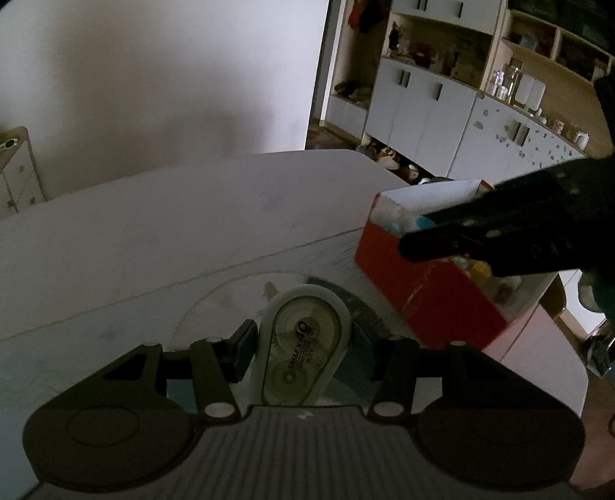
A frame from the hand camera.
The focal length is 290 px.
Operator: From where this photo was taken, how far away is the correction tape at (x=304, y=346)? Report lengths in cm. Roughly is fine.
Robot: About 14 cm
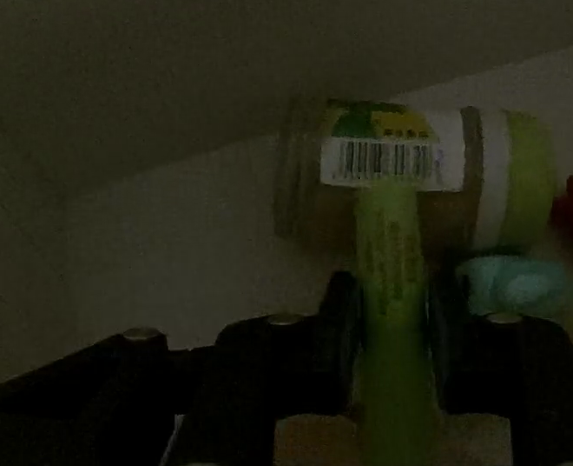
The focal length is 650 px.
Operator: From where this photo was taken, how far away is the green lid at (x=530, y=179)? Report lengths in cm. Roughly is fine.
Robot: About 17 cm
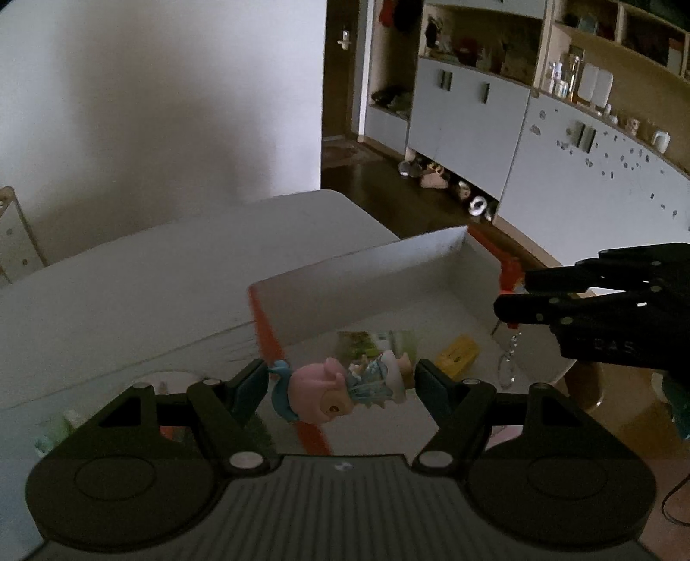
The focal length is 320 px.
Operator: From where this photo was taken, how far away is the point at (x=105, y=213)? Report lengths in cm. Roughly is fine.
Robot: About 97 cm
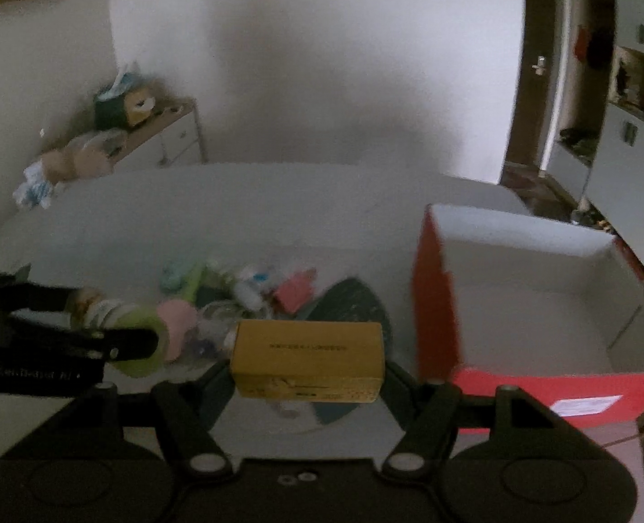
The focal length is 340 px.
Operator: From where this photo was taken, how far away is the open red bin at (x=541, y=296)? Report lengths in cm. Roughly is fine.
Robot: About 38 cm
